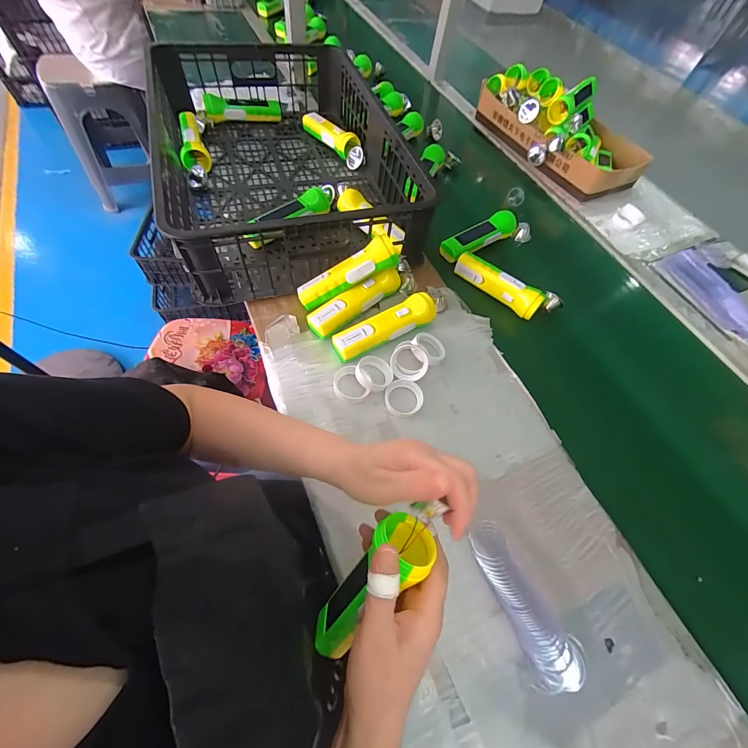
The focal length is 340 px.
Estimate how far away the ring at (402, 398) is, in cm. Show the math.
Edge pixels: (384, 398), (424, 398)
Actual span ≈ 5.7 cm
Span in pixels = 424 - 384 = 40 px
Distance = focal length × actual span / span in pixels = 340 × 5.7 / 40 = 48.5 cm
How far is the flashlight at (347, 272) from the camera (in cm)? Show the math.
Edge pixels: (303, 307), (394, 245)
Actual span ≈ 17.2 cm
Span in pixels = √((394 - 303)² + (307 - 245)²) = 110 px
Distance = focal length × actual span / span in pixels = 340 × 17.2 / 110 = 53.2 cm
